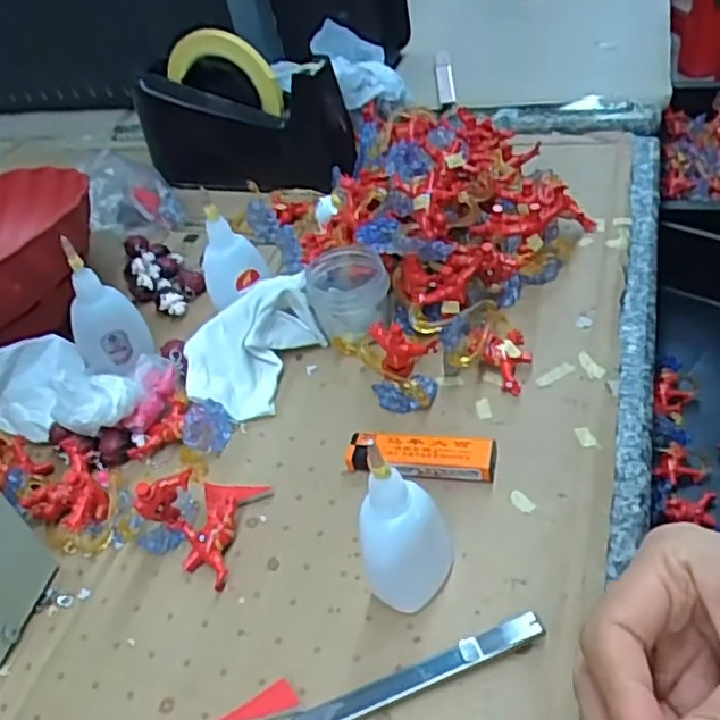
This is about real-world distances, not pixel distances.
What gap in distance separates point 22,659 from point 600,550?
29.0cm

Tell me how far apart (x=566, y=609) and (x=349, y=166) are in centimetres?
44.6

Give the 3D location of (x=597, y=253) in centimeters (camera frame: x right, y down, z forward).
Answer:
(16.8, -7.5, 52.9)

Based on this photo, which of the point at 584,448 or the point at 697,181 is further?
the point at 697,181

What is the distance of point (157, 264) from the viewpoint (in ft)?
1.95

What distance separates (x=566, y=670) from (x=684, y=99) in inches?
35.40

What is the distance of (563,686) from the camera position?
1.048 feet

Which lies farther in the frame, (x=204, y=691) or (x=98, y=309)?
(x=98, y=309)

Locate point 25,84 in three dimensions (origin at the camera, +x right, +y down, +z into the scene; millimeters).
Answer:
(-414, -341, 928)

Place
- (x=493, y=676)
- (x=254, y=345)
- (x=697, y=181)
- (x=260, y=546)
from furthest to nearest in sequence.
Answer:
(x=697, y=181) > (x=254, y=345) > (x=260, y=546) > (x=493, y=676)

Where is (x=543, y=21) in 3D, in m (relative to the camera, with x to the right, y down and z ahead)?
(0.214, -0.396, 0.876)

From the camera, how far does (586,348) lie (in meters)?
0.46

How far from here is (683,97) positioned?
1009 millimetres

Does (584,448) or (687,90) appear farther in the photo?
(687,90)

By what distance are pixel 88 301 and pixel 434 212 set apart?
230 mm

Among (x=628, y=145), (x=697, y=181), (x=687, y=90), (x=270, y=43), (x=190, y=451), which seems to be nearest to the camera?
(x=190, y=451)

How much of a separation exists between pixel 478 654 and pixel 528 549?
6.2cm

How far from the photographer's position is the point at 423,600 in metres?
0.35

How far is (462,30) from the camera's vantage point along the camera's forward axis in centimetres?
90.0

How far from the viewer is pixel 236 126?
67.2 cm

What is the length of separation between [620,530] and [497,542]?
0.205ft

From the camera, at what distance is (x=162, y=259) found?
1.981ft

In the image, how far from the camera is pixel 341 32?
73.6cm
